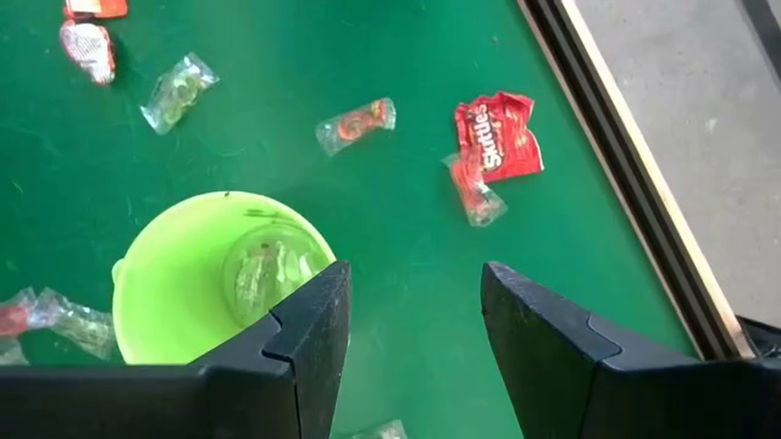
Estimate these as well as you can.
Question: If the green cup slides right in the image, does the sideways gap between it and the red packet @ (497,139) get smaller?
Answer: yes

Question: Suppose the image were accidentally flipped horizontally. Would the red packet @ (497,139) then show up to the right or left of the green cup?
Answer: left

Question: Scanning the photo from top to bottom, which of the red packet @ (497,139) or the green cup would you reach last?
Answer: the green cup

